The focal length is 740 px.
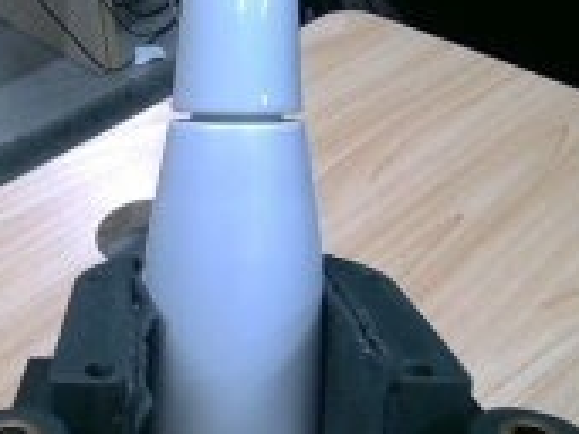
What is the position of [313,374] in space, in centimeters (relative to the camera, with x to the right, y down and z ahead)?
(0.3, 2.0, 9.6)

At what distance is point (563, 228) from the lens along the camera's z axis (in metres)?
0.36

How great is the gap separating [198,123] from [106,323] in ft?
0.09

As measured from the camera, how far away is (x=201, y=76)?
0.09 meters

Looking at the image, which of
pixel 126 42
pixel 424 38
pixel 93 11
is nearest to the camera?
pixel 424 38

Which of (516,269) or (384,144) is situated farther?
(384,144)

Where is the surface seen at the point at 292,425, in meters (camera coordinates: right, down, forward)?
(0.000, 0.027, 0.094)

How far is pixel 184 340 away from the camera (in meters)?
0.09

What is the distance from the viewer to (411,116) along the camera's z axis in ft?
1.40

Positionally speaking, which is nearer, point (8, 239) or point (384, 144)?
point (8, 239)

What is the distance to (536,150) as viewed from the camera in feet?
1.33

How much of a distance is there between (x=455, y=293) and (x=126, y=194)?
16.4 cm

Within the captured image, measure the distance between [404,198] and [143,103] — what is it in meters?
1.21

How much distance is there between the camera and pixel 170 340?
9.1cm

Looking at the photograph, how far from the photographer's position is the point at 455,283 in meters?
0.33

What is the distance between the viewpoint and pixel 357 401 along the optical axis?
85mm

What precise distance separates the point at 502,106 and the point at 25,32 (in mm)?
1529

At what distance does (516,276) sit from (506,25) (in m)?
0.96

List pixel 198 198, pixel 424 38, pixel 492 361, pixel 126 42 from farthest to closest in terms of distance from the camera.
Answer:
pixel 126 42
pixel 424 38
pixel 492 361
pixel 198 198

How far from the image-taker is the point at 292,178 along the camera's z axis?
0.303 feet

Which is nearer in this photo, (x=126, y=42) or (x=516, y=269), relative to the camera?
(x=516, y=269)

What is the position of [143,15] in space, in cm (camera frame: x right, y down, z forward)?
(-34.8, -47.6, 174.7)
